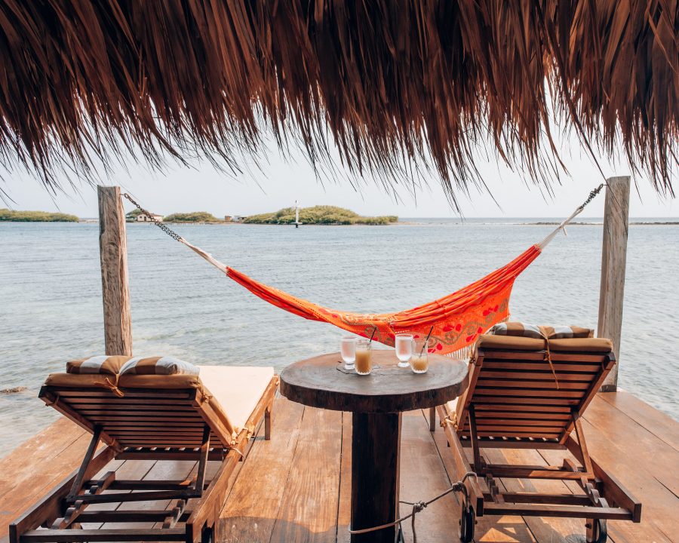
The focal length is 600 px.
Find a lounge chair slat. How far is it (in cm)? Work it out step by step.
Location: (557, 511)
Edges: (483, 508), (631, 514)
Span in the image = √((631 − 483)² + (514 − 508)²) = 148 px
Physical span ≈ 64.9 cm
Distance from the camera = focal length × physical span ÷ span in the image = 600 × 64.9 ÷ 148 = 263.1 cm
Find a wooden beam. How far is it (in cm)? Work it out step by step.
Location: (613, 268)
Edges: (609, 391), (618, 178)
Span in the image = √((618 − 609)² + (391 − 178)²) = 213 px
Physical span ≈ 151.4 cm
Distance from the camera = focal length × physical span ÷ span in the image = 600 × 151.4 ÷ 213 = 426.5 cm
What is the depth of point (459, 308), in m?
4.20
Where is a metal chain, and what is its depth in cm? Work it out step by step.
Location: (154, 219)
Edges: (123, 193), (180, 240)
Span in the image = √((180 − 123)² + (240 − 193)²) = 74 px
Physical span ≈ 52.8 cm
Distance from the camera = focal length × physical span ÷ span in the image = 600 × 52.8 ÷ 74 = 428.1 cm
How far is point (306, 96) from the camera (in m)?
2.00
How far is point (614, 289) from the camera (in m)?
4.24
